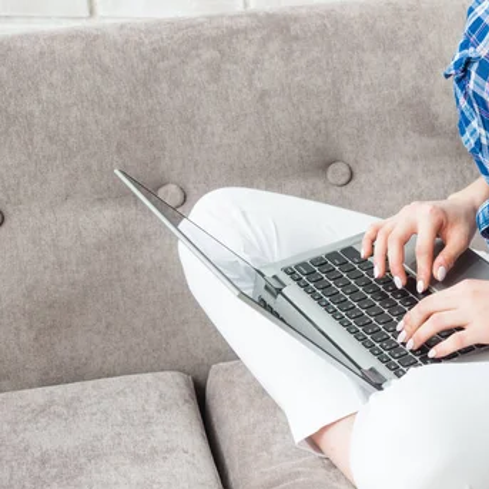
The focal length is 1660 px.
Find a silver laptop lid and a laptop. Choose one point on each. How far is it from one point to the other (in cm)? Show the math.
Silver laptop lid: pixel (271, 284), depth ≈ 151.2 cm
Laptop: pixel (342, 298), depth ≈ 149.2 cm
Difference across the image ≈ 6.7 cm
Depth difference = 151.2 − 149.2 = 2.0 cm
Distance = √(difference across the image² + depth difference²) = √(6.7² + 2.0²) = 7.0 cm
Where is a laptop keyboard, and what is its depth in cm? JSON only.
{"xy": [367, 307], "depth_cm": 148.4}
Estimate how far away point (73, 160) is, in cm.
175.9
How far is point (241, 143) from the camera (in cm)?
180.6
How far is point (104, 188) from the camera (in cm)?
177.9
